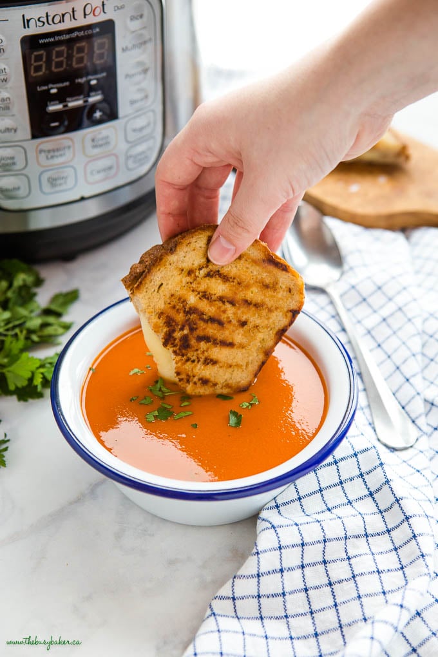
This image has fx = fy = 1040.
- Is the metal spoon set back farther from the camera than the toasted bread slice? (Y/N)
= Y
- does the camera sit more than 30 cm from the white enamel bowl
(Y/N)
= Y
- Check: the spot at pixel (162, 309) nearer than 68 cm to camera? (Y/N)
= Y
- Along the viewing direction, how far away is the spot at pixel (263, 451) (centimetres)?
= 49.1
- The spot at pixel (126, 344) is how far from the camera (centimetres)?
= 56.1
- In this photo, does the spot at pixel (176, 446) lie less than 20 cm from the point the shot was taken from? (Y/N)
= N
